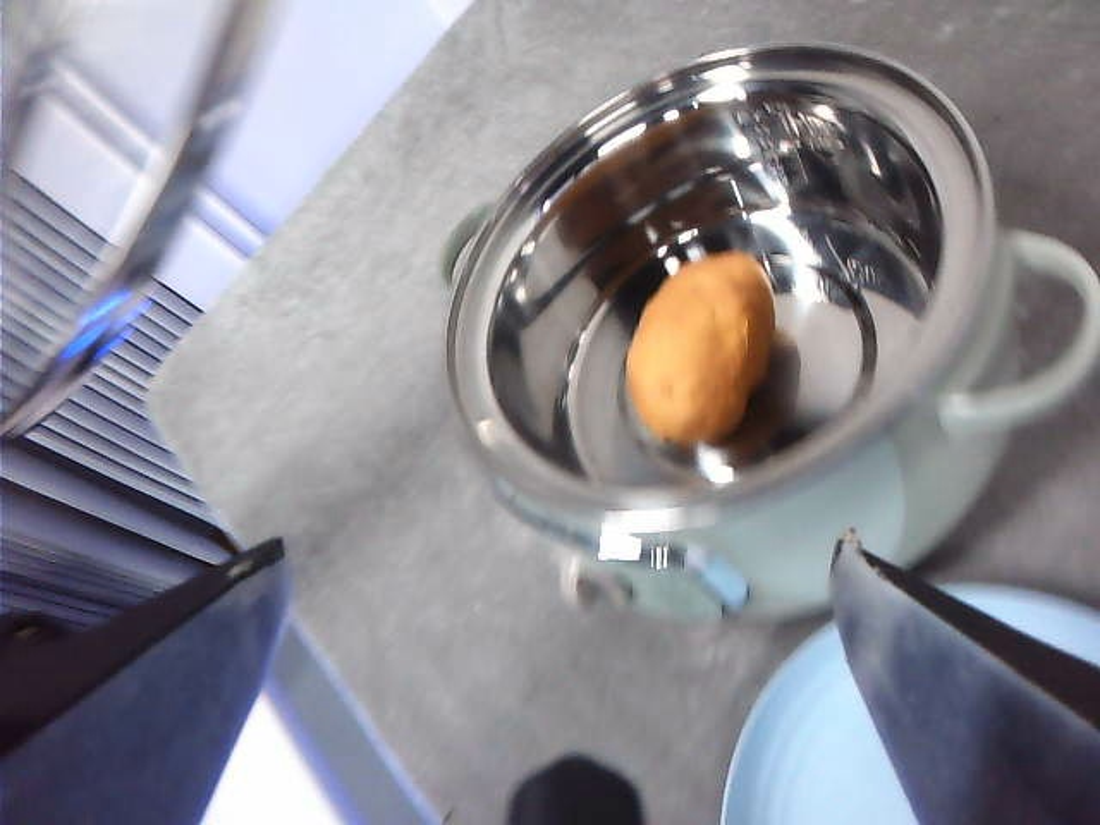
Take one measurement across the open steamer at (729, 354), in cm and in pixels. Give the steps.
True size ≈ 21.5 cm
Edge pixels: (543, 527), (970, 133)
Size in pixels = √((970 - 543)² + (527 - 133)²) = 581 px
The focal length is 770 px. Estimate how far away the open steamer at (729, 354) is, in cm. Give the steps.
Distance from the camera = focal length × true size / size in pixels = 770 × 21.5 / 581 = 28.5 cm
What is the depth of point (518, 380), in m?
0.384
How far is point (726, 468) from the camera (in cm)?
38.1
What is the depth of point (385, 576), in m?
0.495
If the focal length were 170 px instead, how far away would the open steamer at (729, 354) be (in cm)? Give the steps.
Distance from the camera = focal length × true size / size in pixels = 170 × 21.5 / 581 = 6.3 cm
